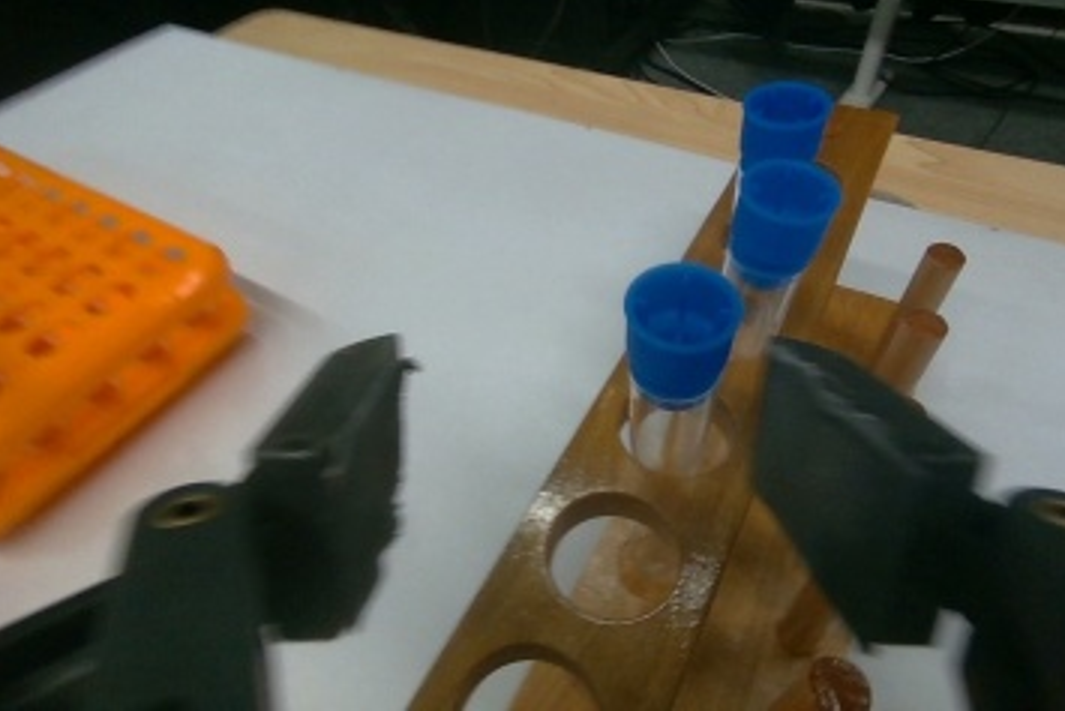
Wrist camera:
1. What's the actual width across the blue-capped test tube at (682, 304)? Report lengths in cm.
Roughly 1.3 centimeters.
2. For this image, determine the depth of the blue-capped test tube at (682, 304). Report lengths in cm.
The blue-capped test tube at (682, 304) sits about 9.4 centimeters away.
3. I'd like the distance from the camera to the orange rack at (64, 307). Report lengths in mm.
Estimated at 228 millimeters.
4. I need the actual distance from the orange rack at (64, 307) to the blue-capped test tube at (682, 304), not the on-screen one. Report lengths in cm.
Best guess: 22.7 centimeters.
